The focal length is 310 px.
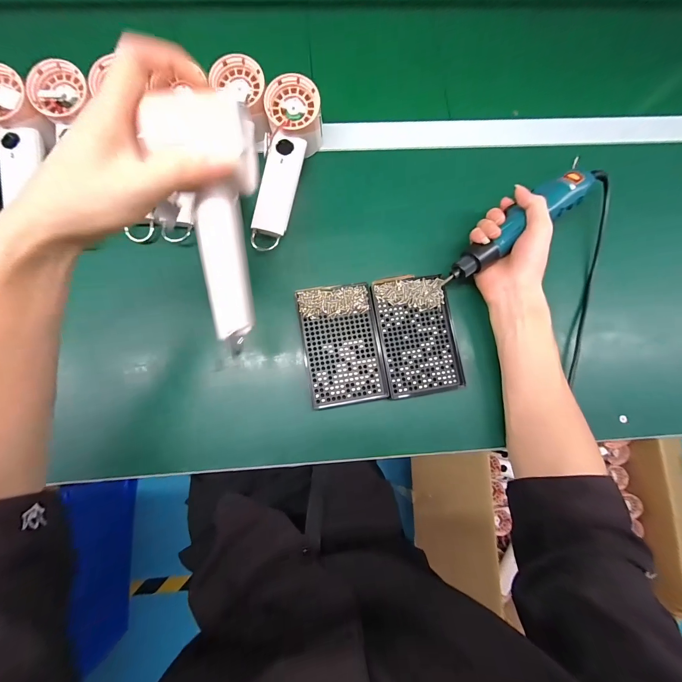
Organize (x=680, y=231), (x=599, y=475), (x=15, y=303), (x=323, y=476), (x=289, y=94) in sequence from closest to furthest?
(x=15, y=303)
(x=599, y=475)
(x=289, y=94)
(x=323, y=476)
(x=680, y=231)

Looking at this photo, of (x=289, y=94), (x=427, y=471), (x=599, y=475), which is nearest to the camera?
(x=599, y=475)

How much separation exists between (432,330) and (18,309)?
0.36 meters

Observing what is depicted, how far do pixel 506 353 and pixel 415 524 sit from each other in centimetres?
70.9

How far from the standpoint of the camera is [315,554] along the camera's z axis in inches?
15.63

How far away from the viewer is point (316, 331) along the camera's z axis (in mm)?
362

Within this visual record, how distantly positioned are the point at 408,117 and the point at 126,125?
440 millimetres

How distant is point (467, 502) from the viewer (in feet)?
2.54

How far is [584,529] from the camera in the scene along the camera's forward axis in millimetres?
274

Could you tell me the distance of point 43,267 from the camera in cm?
20.5

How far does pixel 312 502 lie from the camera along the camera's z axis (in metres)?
0.44

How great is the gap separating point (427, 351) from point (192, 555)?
43.2 centimetres

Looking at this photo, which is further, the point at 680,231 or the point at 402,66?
the point at 680,231

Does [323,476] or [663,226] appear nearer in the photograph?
[323,476]

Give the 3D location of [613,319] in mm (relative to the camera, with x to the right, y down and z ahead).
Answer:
(567, -44, 644)

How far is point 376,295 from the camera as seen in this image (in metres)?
0.37

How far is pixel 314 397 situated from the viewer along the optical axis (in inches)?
13.81

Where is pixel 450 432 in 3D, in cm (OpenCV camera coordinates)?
(14.6, 12.2, 41.1)

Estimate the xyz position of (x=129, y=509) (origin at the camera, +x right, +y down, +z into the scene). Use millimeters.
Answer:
(-680, 542, 993)

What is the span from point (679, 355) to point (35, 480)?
35.74 inches

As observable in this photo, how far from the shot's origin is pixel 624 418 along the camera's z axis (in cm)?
37.4

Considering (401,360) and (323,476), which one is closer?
(401,360)

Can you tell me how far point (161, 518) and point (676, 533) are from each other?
4.946ft
